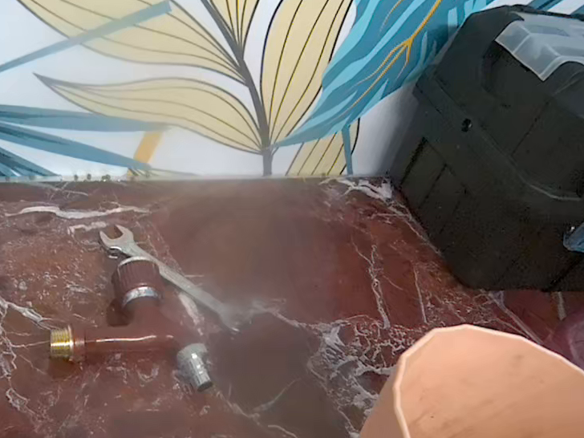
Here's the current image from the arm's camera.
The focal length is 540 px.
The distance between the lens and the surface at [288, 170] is 66 cm.
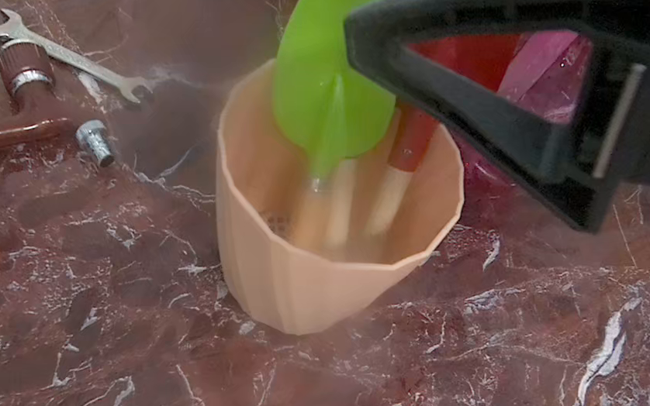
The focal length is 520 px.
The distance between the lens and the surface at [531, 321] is 43 cm.
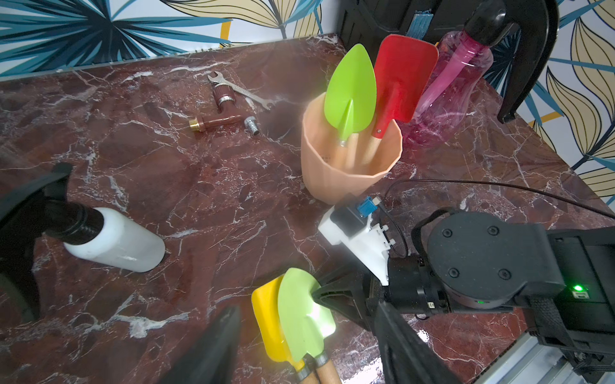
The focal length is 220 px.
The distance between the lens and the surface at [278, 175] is 38 cm.
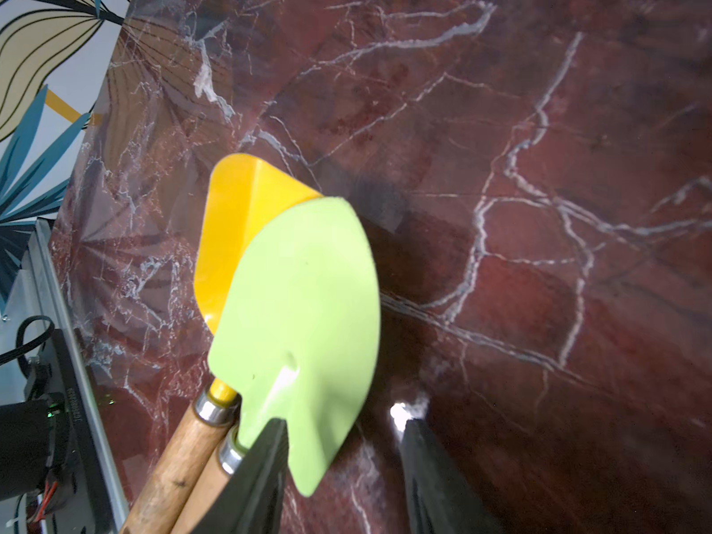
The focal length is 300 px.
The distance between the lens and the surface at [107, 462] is 21 cm.
